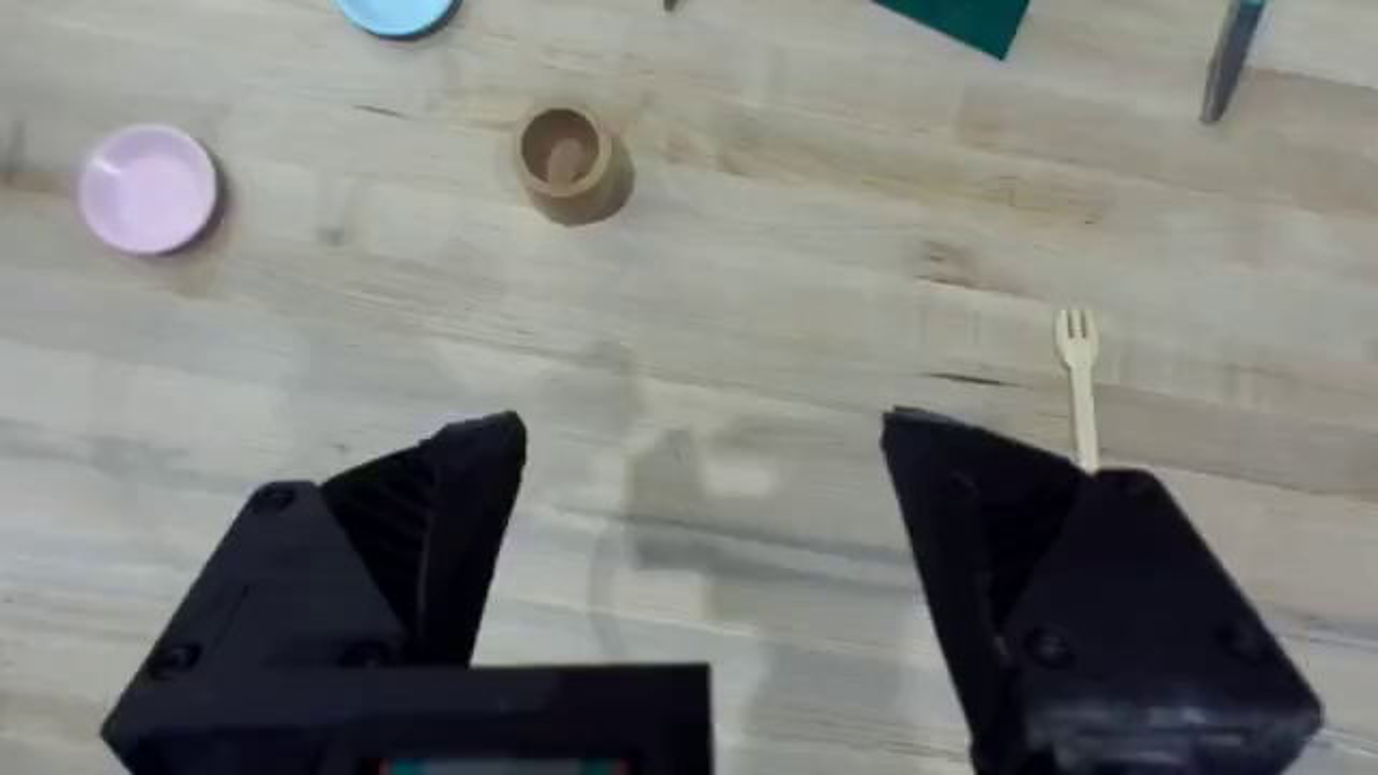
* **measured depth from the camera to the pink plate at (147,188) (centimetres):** 47.8
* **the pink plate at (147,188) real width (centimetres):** 8.5
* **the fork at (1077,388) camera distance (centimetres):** 49.2
